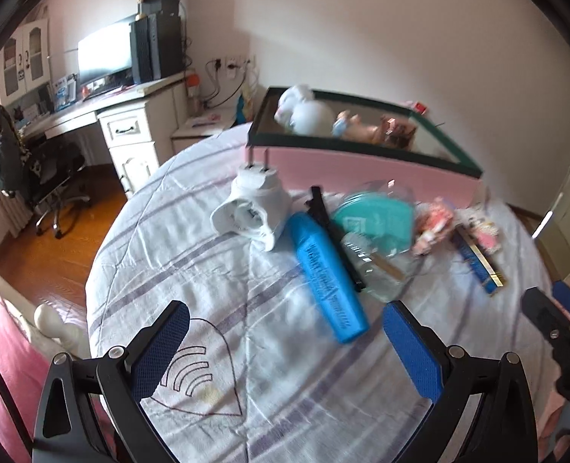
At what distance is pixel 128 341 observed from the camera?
110mm

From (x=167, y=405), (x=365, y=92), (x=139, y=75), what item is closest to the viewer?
(x=167, y=405)

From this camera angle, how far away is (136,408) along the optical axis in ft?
0.127

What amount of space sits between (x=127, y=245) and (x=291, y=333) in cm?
14.7

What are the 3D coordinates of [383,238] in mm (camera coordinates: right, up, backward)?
(74, -5, -166)

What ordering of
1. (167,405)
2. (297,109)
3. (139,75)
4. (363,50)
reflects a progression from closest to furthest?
(167,405), (297,109), (139,75), (363,50)

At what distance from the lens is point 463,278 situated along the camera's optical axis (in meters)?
0.159

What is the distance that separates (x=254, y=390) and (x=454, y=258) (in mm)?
200

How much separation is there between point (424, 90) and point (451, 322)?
1.484 meters

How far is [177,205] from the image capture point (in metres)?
0.198

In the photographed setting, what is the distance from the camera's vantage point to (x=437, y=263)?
0.171 m

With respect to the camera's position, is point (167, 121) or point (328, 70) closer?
point (167, 121)

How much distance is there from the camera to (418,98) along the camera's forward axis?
1082 millimetres

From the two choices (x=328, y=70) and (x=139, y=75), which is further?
(x=328, y=70)

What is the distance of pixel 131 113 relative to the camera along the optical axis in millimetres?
732

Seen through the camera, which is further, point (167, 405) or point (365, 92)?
point (365, 92)

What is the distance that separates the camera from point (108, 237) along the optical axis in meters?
0.170

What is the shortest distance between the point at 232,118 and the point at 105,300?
3.777 ft

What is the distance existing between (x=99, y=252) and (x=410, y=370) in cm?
23.5

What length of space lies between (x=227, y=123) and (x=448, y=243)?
1108 mm

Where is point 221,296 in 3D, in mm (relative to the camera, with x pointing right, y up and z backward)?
(-40, -41, -141)

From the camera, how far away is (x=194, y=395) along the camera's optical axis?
0.095m

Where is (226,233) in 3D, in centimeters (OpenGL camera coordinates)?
(-4.6, -0.1, -18.0)
